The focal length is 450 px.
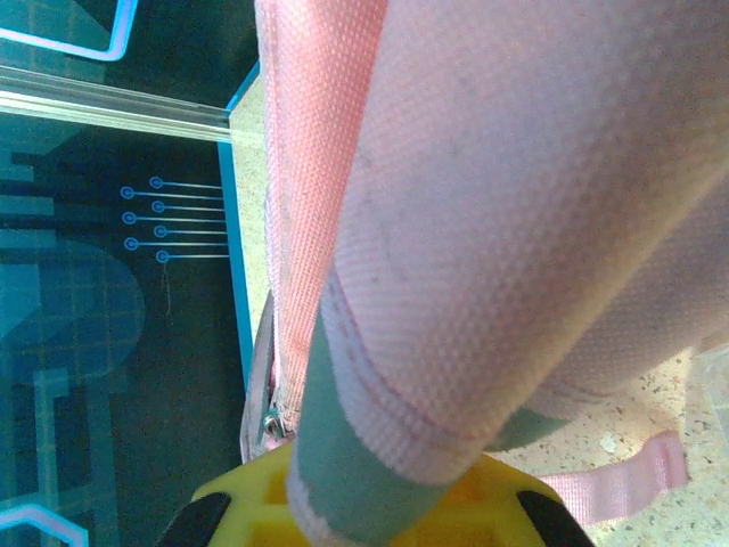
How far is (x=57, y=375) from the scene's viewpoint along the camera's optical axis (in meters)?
0.532

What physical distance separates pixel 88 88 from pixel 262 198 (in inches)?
11.23

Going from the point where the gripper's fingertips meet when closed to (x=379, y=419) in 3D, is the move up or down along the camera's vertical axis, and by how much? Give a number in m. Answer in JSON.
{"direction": "up", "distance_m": 0.018}

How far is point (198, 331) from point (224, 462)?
0.617ft

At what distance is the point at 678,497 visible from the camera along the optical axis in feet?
0.670

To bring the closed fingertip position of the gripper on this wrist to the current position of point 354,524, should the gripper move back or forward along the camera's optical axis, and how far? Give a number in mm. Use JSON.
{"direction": "back", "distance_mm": 37}

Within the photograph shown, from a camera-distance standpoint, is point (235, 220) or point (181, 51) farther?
point (235, 220)

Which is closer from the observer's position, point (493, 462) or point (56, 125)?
point (493, 462)

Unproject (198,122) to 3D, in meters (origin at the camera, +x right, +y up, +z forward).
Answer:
(-0.253, 0.234, 0.669)

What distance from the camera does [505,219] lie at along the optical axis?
0.043m

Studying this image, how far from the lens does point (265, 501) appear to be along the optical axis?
0.061 m

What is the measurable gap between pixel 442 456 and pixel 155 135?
2.368 feet

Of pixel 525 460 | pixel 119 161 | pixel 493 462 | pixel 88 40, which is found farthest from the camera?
pixel 119 161

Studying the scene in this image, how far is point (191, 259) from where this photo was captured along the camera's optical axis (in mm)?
651

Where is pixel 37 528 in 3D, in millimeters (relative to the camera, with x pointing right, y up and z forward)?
(-367, -279, 493)

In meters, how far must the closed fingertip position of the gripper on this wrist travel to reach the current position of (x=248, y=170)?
0.554

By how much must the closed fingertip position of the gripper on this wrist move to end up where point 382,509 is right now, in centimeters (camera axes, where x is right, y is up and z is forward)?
(0.1, 0.6, -3.9)

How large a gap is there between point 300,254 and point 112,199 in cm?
62.5

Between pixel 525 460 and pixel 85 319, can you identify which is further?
pixel 85 319

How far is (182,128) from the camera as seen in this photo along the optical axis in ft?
2.168

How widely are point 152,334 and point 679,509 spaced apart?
1.934 feet

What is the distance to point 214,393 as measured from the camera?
63.4cm

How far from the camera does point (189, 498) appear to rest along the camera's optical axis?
58.8 centimetres

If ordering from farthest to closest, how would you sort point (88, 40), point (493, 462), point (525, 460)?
point (88, 40), point (525, 460), point (493, 462)

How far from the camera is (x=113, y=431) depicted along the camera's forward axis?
55.3cm

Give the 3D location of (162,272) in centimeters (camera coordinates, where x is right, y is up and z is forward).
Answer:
(-28.6, 0.7, 62.3)

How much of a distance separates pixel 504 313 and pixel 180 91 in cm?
71.2
